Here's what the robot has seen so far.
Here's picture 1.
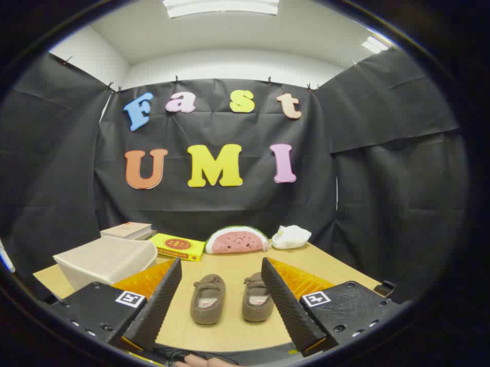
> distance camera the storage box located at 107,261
about 0.226 m
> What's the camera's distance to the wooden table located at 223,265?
about 0.597 m
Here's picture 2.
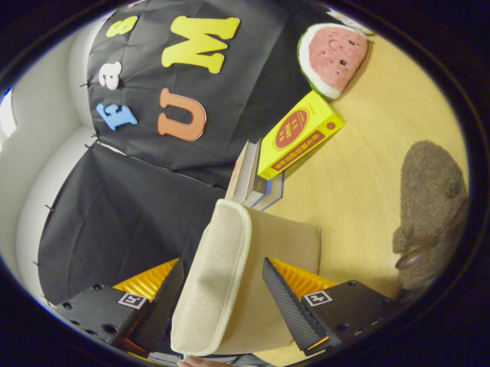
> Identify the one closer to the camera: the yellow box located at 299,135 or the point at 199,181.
the yellow box located at 299,135
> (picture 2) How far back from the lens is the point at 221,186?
about 1.158 m
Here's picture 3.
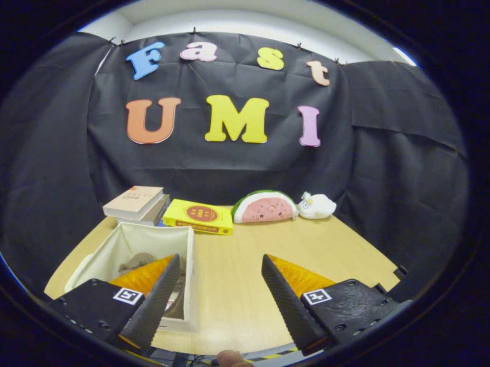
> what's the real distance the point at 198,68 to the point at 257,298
about 1.294 m
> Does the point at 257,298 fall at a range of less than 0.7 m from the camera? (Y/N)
Y
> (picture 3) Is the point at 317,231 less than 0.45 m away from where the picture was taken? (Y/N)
N
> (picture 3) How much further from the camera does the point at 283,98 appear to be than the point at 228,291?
about 0.601 m
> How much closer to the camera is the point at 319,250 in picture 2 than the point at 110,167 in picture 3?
0.568 m
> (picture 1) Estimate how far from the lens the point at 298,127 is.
about 1.195 m
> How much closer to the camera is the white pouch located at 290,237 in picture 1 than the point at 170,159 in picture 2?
0.363 m
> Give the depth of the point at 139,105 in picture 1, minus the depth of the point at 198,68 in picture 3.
0.322 m
